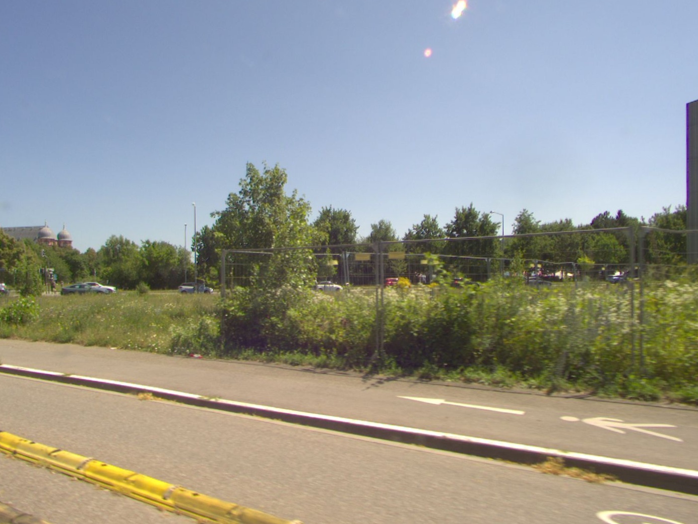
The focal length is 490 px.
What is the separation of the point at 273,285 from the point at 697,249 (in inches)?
2974

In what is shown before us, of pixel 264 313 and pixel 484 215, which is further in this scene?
pixel 484 215

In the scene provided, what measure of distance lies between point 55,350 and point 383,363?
712 centimetres

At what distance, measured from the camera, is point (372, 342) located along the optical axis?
8.12 meters

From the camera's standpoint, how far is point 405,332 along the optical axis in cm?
790

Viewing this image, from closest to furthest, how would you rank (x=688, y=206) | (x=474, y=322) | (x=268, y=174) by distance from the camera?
(x=474, y=322)
(x=268, y=174)
(x=688, y=206)

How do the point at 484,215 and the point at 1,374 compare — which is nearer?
the point at 1,374

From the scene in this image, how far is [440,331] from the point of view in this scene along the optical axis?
7562 millimetres

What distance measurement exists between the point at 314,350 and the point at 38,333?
25.3 feet

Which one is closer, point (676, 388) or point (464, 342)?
point (676, 388)

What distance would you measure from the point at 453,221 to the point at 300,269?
58.8m

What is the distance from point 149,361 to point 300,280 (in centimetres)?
316

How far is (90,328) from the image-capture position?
11.2 m

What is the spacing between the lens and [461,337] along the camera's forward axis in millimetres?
7531

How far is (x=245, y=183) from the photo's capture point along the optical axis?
17.7 meters

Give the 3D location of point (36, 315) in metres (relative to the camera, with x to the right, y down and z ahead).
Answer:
(-8.96, 1.45, 13.47)

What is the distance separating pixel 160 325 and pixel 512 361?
8865 mm

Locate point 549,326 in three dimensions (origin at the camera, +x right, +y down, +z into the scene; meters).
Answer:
(2.75, 0.86, 7.04)

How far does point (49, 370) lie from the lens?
25.6 feet

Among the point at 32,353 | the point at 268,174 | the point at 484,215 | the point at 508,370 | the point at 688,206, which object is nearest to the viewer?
the point at 508,370

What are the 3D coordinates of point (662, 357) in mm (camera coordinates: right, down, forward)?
(3912, 1158, 6502)

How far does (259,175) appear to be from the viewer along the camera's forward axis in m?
17.0

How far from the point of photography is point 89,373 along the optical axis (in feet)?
24.8
